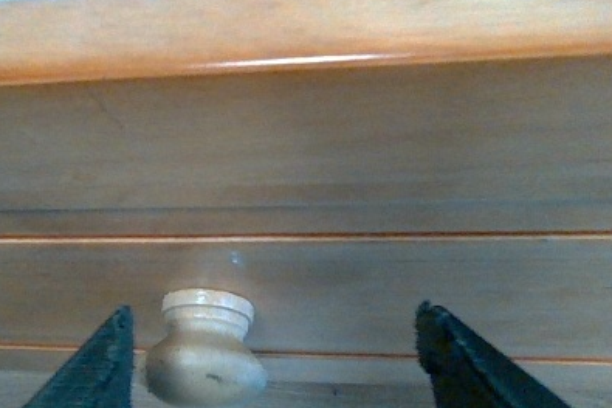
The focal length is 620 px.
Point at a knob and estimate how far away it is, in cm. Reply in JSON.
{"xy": [205, 349], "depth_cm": 11.1}
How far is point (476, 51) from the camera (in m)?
0.061
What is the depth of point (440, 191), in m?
0.081
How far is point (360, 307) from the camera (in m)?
0.119
